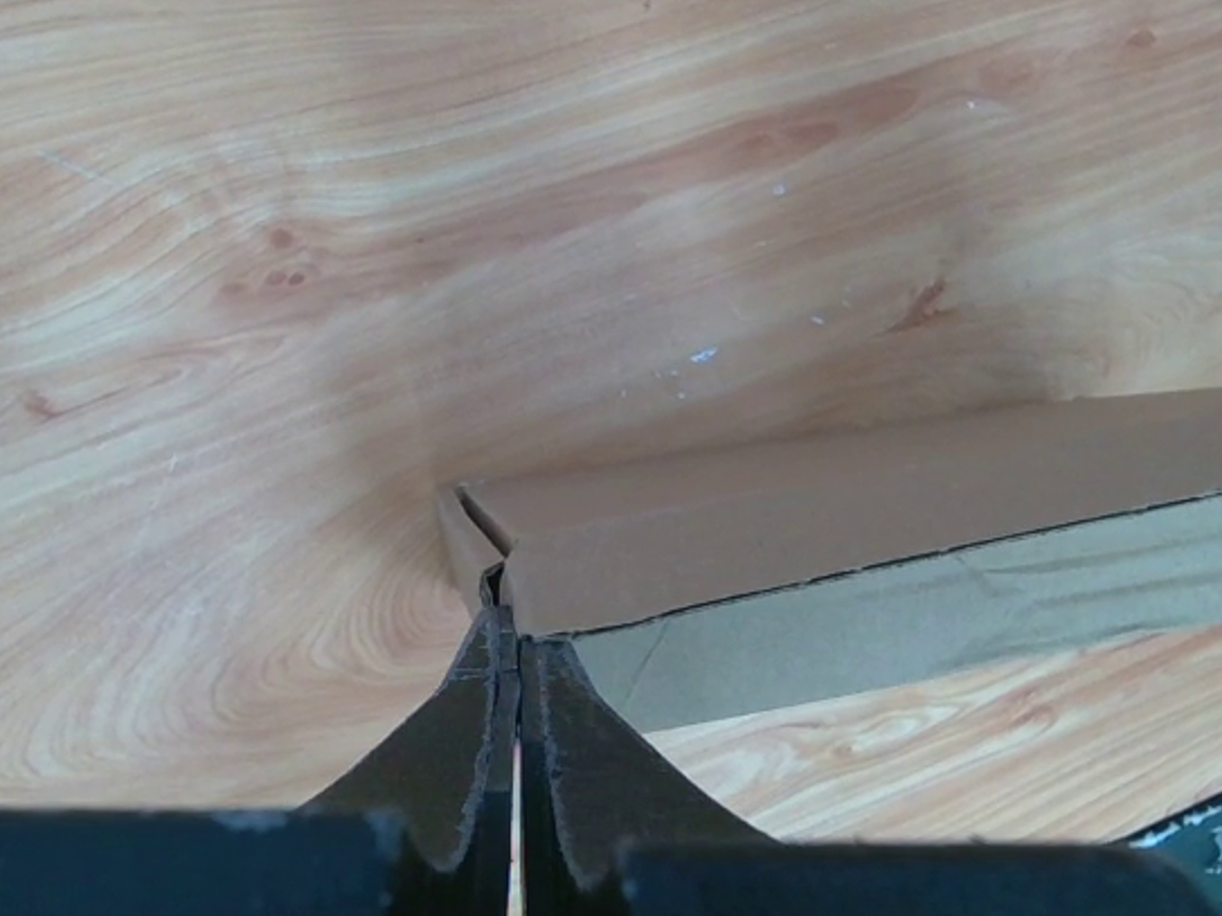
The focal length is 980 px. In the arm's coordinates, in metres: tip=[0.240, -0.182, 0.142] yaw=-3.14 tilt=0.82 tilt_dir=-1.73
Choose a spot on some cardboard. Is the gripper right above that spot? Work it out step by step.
Cardboard: at (793, 572)
Going straight down, the gripper lands at: (438, 534)
Error right in the image ≈ 0.041 m
Error up in the image ≈ 0.010 m, ignoring height (the point only appears below the landing spot because of the viewpoint)
Image right, in the arm's axes = (cos(yaw), sin(yaw)) = (cos(-3.14), sin(-3.14)) = (-1.000, -0.002)
Image up, in the arm's axes = (-sin(yaw), cos(yaw)) = (0.002, -1.000)
Move = error right * image right + error up * image up = 0.041 * (-1.000, -0.002) + 0.010 * (0.002, -1.000) = (-0.041, -0.010) m
Goal = tip + move = (0.240, -0.182) + (-0.041, -0.010) = (0.199, -0.192) m
Distance to move = sqrt((-0.041)^2 + (-0.010)^2) = 0.042 m
Lined up (within 0.02 m)? 0.042 >= 0.02, so no
